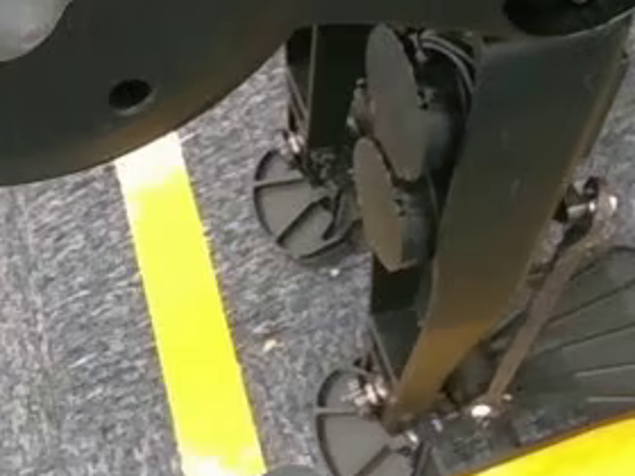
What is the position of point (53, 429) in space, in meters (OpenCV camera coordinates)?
(-0.215, 0.158, 0.780)

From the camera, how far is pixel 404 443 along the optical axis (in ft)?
2.056

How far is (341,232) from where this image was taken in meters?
0.730

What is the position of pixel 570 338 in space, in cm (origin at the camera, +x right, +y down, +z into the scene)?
(14.2, 6.0, 62.7)

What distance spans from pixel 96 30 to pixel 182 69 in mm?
21

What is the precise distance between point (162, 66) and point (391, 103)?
204 mm

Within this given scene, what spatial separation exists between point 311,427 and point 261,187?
0.619 ft

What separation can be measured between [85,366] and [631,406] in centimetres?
40.6

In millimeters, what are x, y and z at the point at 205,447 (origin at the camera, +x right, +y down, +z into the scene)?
(-83, 154, 718)

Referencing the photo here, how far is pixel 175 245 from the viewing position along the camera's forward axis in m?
0.804

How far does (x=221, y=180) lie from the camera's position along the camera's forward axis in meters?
0.812

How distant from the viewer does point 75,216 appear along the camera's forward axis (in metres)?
0.864

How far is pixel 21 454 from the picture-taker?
2.568ft

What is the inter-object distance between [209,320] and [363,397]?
0.178 metres

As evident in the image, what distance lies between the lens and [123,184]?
85.4 centimetres

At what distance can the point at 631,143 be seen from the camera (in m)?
0.685

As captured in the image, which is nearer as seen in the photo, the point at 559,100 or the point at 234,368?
the point at 559,100

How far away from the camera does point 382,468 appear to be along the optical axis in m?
0.635

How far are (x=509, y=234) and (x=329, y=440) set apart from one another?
0.290 meters
